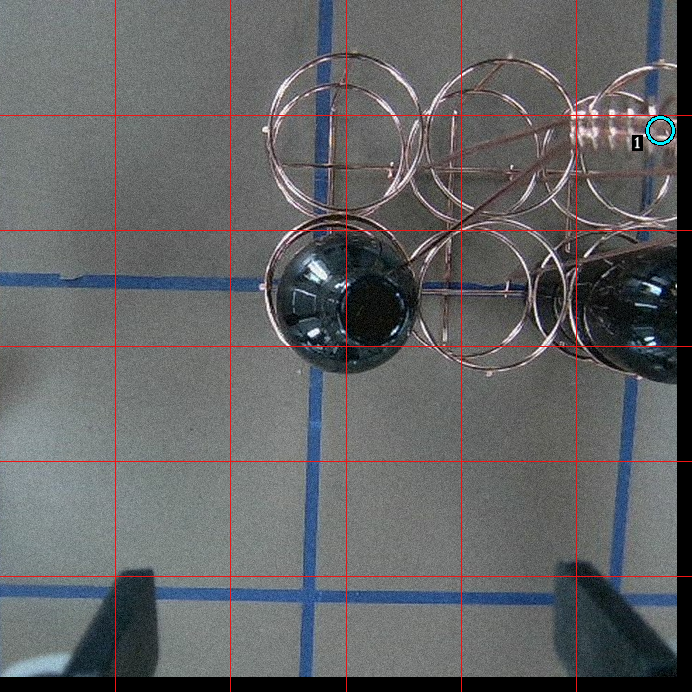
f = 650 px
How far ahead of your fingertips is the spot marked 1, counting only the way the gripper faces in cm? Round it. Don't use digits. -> one centimetre
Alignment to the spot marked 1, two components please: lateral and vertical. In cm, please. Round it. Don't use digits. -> right: eight centimetres, up: eleven centimetres
